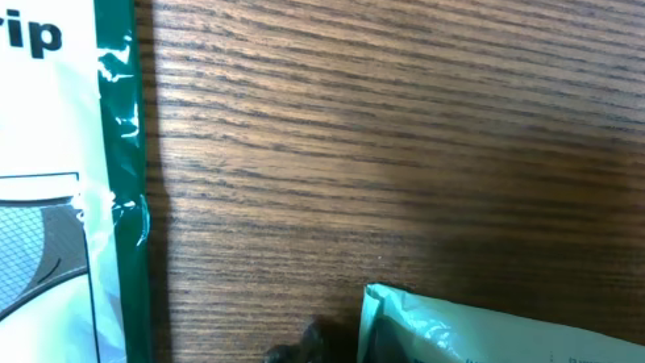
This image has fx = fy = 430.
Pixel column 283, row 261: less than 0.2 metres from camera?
Yes.

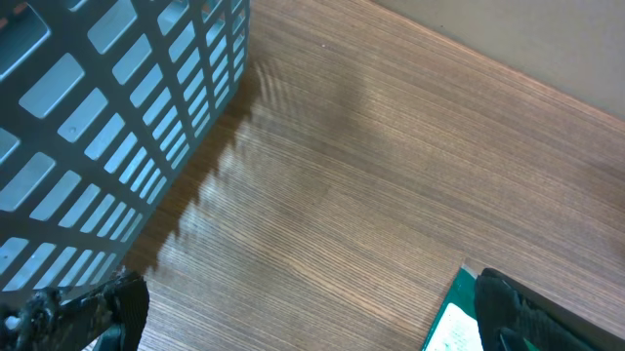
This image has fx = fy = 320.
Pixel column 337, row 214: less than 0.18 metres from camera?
No.

